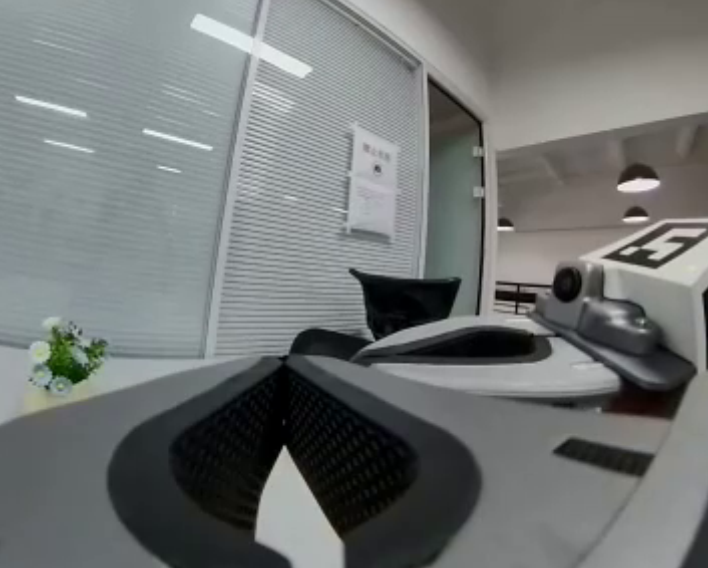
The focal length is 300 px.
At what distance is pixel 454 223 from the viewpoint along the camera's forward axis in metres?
2.41

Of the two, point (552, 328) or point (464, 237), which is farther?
point (464, 237)

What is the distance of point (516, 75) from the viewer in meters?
2.28

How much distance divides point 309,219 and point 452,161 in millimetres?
1772

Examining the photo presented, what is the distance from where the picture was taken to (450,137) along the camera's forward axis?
2413mm

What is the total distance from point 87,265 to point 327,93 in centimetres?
117.1

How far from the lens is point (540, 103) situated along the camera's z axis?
2179 mm

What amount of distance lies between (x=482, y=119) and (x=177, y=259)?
8.410ft

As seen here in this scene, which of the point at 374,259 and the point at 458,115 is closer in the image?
the point at 374,259

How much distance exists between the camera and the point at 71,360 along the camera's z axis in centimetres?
38.6

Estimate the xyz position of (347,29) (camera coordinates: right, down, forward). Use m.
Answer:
(0.034, -1.295, 1.218)

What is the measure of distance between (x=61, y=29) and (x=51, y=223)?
2.072ft

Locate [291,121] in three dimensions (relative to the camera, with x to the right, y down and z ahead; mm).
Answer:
(-229, -636, 1054)

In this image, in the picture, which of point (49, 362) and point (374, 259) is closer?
point (49, 362)

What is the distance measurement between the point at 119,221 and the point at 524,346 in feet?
3.11

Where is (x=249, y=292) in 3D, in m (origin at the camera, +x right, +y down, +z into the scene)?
(-0.360, 0.038, 1.033)

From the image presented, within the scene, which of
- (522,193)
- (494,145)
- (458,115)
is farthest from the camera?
(522,193)

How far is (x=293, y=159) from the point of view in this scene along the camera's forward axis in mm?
1086

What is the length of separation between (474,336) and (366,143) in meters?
1.35

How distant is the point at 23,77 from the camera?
0.39m

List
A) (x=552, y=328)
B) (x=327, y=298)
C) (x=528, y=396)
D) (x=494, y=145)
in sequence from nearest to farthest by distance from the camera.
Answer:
(x=528, y=396) < (x=552, y=328) < (x=327, y=298) < (x=494, y=145)

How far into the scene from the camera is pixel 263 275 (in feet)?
3.48

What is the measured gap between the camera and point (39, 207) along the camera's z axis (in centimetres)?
52.8
